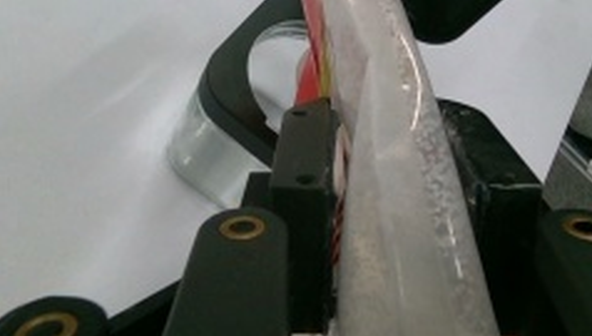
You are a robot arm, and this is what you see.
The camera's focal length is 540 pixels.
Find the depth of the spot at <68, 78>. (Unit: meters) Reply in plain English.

From where the picture was taken, the spot at <68, 78> is about 0.26 meters away.

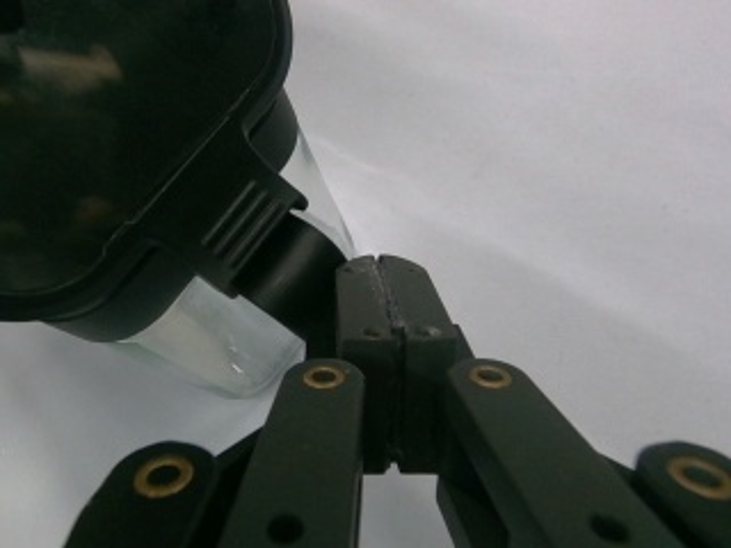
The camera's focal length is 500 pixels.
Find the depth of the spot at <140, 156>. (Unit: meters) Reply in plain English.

From where the picture was taken, the spot at <140, 156> is about 0.09 meters away.

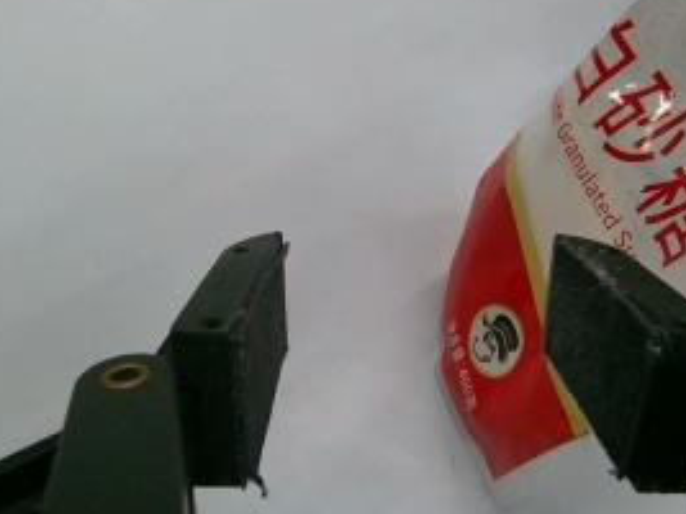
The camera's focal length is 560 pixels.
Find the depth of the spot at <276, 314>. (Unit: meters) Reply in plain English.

From where the picture was taken, the spot at <276, 314> is about 0.10 meters away.

